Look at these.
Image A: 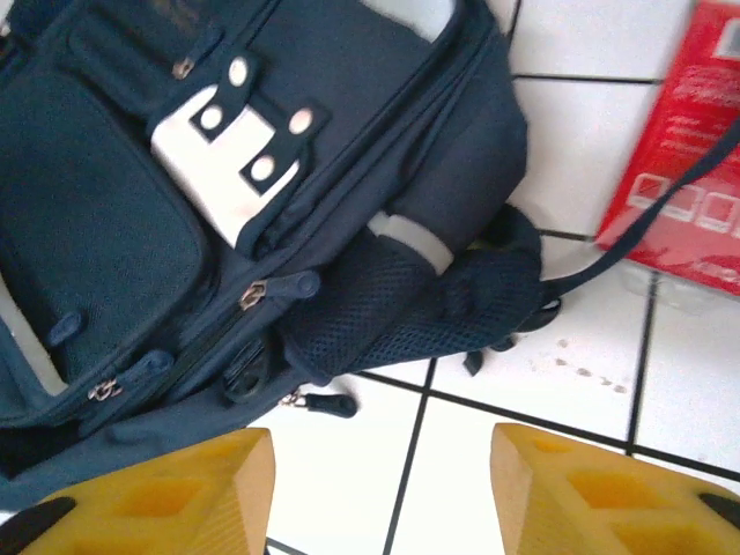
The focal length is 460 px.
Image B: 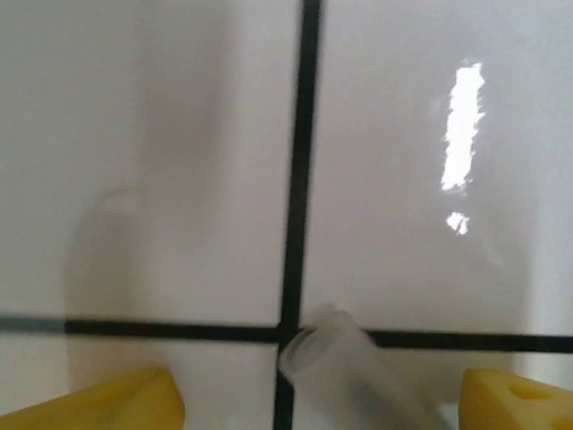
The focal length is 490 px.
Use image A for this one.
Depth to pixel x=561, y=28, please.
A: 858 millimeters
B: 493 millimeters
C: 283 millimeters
C
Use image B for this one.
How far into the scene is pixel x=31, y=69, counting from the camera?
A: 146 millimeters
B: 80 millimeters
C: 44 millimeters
B
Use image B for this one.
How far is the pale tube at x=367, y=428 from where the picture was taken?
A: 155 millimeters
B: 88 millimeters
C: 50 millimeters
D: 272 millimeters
B
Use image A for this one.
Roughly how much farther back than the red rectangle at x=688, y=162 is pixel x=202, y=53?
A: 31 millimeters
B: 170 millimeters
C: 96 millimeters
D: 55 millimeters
D
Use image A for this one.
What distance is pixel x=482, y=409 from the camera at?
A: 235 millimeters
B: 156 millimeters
A
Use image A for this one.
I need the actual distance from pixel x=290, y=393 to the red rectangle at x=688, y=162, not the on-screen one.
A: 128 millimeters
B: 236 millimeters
B
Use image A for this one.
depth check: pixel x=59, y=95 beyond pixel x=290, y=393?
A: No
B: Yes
B
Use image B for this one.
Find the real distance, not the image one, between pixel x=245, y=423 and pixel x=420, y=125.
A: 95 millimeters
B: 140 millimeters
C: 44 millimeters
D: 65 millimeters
D
